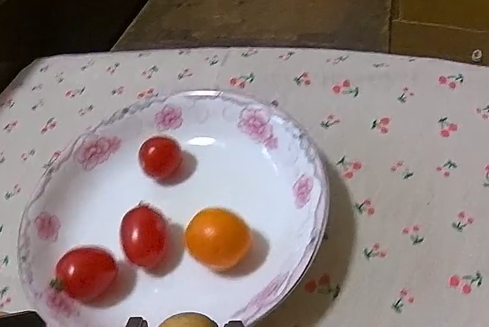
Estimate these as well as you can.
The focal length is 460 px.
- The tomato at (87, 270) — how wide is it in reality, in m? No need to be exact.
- About 0.03 m.
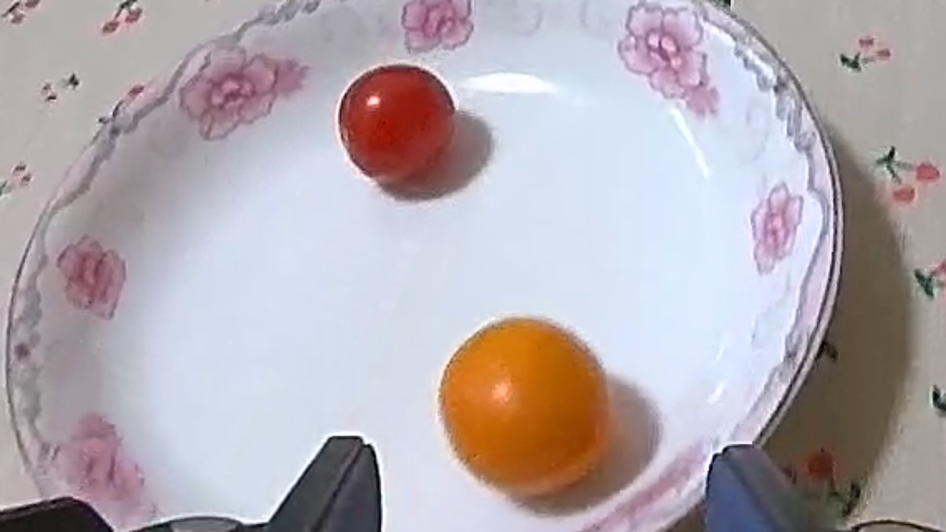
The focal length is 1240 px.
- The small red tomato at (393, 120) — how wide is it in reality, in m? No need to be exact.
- About 0.03 m.
